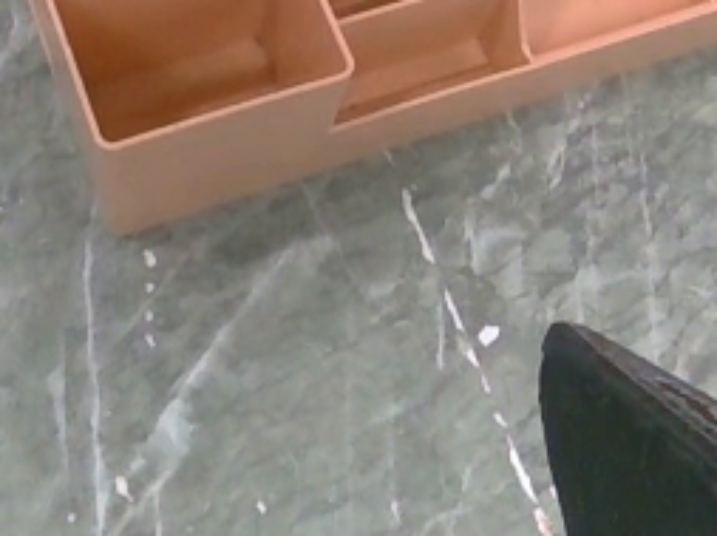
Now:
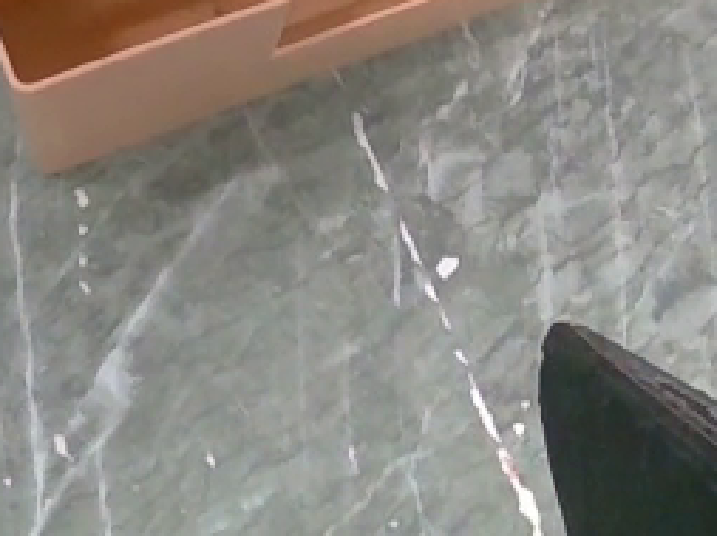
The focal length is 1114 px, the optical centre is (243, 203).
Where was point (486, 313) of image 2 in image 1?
[523, 379]
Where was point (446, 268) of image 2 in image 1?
[487, 336]
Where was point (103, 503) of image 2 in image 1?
out of view
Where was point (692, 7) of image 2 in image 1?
out of view
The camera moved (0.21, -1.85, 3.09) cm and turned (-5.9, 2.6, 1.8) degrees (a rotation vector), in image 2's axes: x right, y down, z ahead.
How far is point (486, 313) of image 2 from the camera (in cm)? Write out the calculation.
Same point in image 1: (523, 379)
Lens distortion: small
Without the rotation = (523, 379) rotated by (5.9, -2.6, -1.8) degrees = (471, 254)
Shift in y = 254 - 313 = -59 px
Pixels from centre = 254 - 203 = 51 px
Depth = (focal length · move down - pixels from centre · move ahead) / shift = (1114 · (-1.85) - 51 · 3.09) / (-59) = (-2060.9 - 157.59) / (-59) = -2218.49 / (-59) = 37.6 cm
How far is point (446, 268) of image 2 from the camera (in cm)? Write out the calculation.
Same point in image 1: (487, 336)
Lens distortion: small
Without the rotation = (487, 336) rotated by (5.9, -2.6, -1.8) degrees = (435, 213)
Shift in y = 213 - 268 = -55 px
Pixels from centre = 213 - 203 = 10 px
Depth = (focal length · move down - pixels from centre · move ahead) / shift = (1114 · (-1.85) - 10 · 3.09) / (-55) = (-2060.9 - 30.9) / (-55) = -2091.8 / (-55) = 38.0 cm
